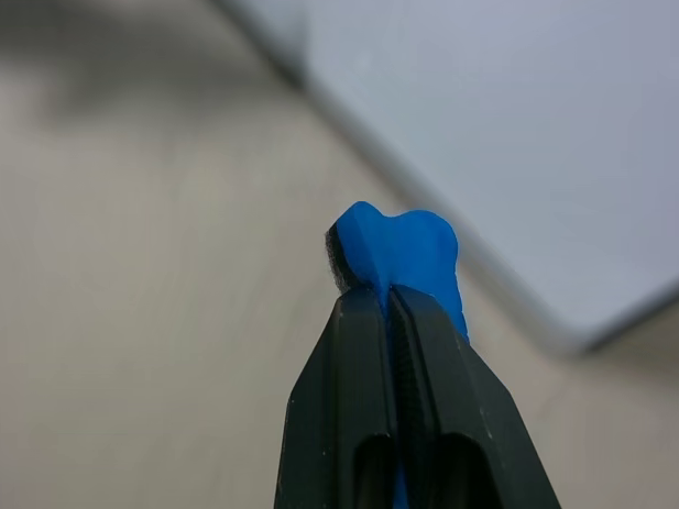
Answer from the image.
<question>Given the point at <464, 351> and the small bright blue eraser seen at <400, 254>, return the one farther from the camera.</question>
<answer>The small bright blue eraser seen at <400, 254></answer>
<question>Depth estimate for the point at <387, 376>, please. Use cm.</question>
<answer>6.8 cm</answer>
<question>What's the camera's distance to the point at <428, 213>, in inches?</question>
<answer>4.9 in</answer>
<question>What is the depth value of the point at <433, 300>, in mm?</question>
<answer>84 mm</answer>
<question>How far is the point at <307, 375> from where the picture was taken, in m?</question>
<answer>0.070 m</answer>
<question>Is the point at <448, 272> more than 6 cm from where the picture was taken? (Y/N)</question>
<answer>Y</answer>
